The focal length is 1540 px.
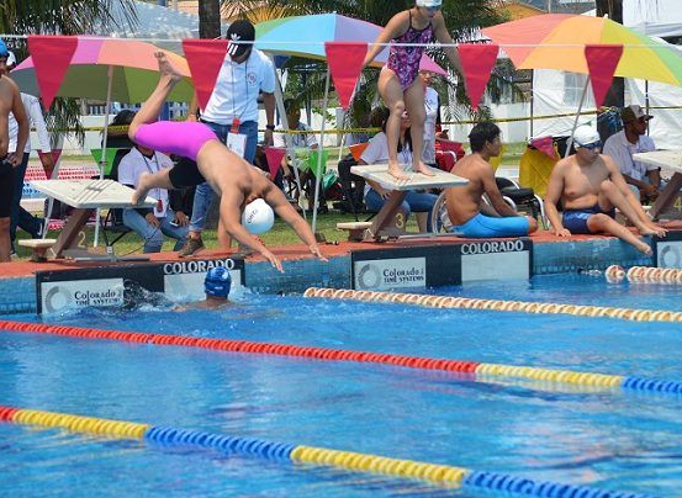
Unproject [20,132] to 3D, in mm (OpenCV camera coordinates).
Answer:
(-2514, -914, 12043)

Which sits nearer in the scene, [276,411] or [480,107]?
[276,411]

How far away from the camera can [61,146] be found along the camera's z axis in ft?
60.4

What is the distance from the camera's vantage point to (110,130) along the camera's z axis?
1675cm

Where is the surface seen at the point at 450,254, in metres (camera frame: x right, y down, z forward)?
(0.92, 0.05, 12.83)

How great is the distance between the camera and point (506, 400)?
7599 mm

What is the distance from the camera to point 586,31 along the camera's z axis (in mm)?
15190

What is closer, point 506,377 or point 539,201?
point 506,377

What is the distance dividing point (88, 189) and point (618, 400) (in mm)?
5399

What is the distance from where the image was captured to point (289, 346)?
9.20 meters

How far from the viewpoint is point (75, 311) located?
11123mm

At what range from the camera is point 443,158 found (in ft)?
60.8

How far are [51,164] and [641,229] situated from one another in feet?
18.3

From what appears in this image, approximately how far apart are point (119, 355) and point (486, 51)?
5.12 meters

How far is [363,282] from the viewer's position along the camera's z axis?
12430mm

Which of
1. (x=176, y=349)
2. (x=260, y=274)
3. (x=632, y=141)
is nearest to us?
(x=176, y=349)

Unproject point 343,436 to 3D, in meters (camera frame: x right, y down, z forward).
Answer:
(0.01, 0.82, 6.73)

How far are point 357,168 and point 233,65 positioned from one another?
4.76 ft

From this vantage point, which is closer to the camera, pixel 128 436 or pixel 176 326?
pixel 128 436

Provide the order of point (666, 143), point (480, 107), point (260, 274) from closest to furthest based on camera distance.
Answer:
point (260, 274)
point (480, 107)
point (666, 143)

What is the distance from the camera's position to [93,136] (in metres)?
39.1

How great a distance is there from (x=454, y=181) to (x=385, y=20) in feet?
34.8

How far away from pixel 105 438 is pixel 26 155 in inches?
310
